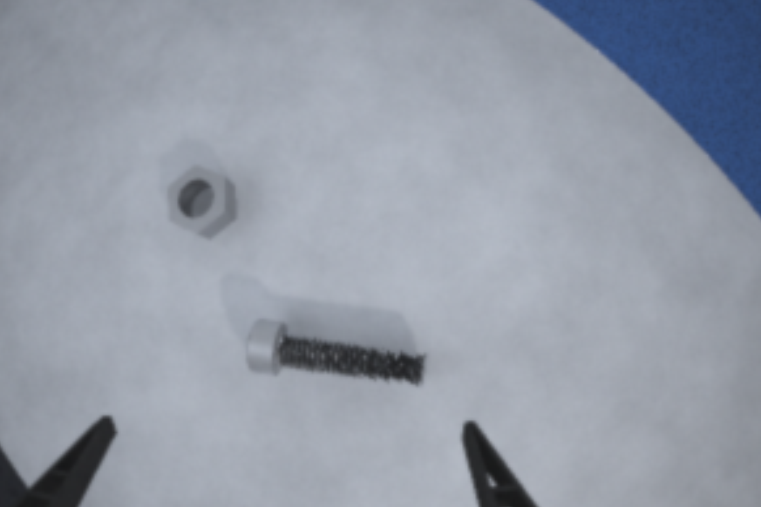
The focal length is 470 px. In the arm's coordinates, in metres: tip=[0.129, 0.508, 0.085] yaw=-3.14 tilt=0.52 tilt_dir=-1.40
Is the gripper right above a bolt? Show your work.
Bolt: pixel (325, 356)
Going straight down, the gripper lands at: (344, 378)
Gap right in the image ≈ -0.008 m
Gap up in the image ≈ 0.014 m
Image right, in the arm's axes = (cos(yaw), sin(yaw)) = (cos(-3.14), sin(-3.14)) = (-1.000, -0.002)
Image up, in the arm's axes = (-sin(yaw), cos(yaw)) = (0.002, -1.000)
Move = gap right × image right + gap up × image up = -0.008 × (-1.000, -0.002) + 0.014 × (0.002, -1.000) = (0.008, -0.014) m
Goal = tip + move = (0.129, 0.508) + (0.008, -0.014) = (0.137, 0.494) m
Length of the move = √(0.008² + (-0.014)²) = 0.016 m
Lined up (within 0.02 m)? 0.016 < 0.02, so yes
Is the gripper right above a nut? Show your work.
Nut: pixel (186, 197)
Going straight down, the gripper lands at: (344, 378)
Gap right in the image ≈ -0.099 m
Gap up in the image ≈ 0.112 m
Image right, in the arm's axes = (cos(yaw), sin(yaw)) = (cos(-3.14), sin(-3.14)) = (-1.000, -0.002)
Image up, in the arm's axes = (-sin(yaw), cos(yaw)) = (0.002, -1.000)
Move = gap right × image right + gap up × image up = -0.099 × (-1.000, -0.002) + 0.112 × (0.002, -1.000) = (0.099, -0.112) m
Goal = tip + move = (0.129, 0.508) + (0.099, -0.112) = (0.228, 0.396) m
Length of the move = √(0.099² + (-0.112)²) = 0.149 m
Lined up (within 0.02 m)? 0.149 ≥ 0.02, so no
